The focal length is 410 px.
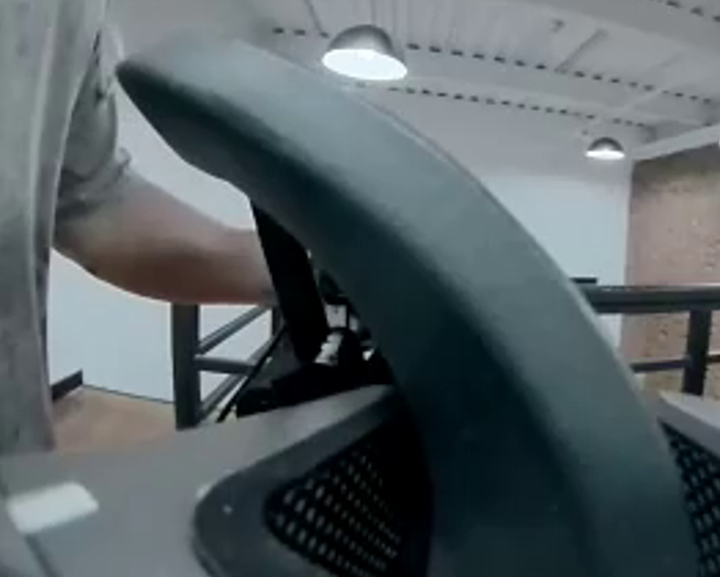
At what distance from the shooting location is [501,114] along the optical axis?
5495 mm

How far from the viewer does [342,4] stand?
3.434 meters

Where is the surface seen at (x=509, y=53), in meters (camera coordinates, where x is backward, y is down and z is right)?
(-3.828, -2.545, 1.485)

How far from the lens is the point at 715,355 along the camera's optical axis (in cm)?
98.4

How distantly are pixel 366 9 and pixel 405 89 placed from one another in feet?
7.157

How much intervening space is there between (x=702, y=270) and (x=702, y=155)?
163.3 centimetres

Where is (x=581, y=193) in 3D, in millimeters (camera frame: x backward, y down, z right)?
(-5625, -1398, 3328)

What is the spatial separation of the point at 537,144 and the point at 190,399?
5840 millimetres

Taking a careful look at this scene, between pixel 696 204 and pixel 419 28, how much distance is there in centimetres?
430.3

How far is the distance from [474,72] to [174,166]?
3184mm

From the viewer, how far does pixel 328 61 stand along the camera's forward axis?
2354mm

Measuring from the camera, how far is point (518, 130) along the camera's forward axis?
5.525 meters

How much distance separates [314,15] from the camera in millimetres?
3738

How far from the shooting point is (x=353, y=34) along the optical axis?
2.146 m

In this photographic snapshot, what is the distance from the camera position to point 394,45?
215.8 cm

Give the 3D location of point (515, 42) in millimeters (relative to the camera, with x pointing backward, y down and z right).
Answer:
(-3519, -2490, 1432)

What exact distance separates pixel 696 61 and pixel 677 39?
1175 mm

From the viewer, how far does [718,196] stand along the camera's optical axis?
3768 mm
